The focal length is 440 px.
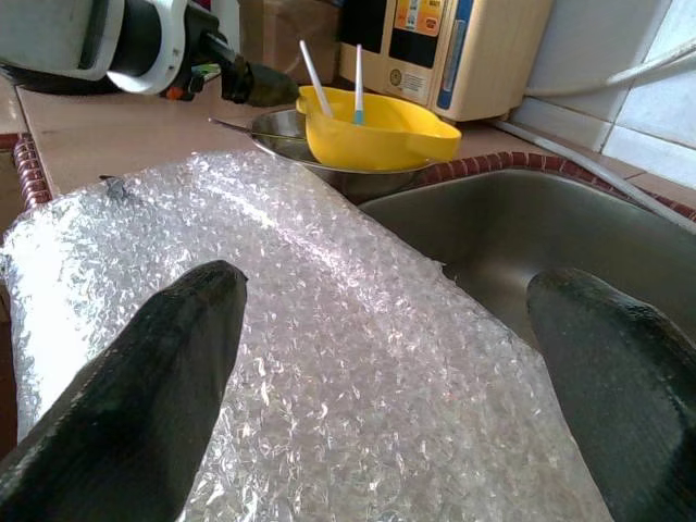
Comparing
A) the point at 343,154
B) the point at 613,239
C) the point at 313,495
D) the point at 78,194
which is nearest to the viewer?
the point at 313,495

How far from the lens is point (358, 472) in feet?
0.438

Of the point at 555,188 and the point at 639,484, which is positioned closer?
the point at 639,484

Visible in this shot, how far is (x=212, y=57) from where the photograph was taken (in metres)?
0.276

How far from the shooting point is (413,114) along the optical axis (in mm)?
380

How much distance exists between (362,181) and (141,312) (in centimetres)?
27.6

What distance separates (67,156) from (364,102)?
252 mm

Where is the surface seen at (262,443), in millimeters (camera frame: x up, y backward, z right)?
(-61, -140, -27)

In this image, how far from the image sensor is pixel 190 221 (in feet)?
0.817

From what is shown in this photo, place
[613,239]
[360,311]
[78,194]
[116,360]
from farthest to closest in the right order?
[613,239], [78,194], [360,311], [116,360]

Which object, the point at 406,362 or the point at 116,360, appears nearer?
the point at 116,360

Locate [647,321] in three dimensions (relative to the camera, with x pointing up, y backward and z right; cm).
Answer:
(-1.1, -6.9, 4.8)

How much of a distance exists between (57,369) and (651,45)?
1.959ft

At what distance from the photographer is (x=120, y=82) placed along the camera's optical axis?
0.271 metres

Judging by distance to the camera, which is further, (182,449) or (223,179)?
(223,179)

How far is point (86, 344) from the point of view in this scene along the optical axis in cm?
17.8

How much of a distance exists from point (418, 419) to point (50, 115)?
0.457 metres

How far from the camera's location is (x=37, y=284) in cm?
21.1

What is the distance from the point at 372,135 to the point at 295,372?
197mm

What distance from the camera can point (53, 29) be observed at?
0.705 feet

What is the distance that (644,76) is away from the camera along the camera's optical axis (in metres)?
0.474

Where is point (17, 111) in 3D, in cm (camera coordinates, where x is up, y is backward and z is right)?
(13.9, -42.1, -31.8)
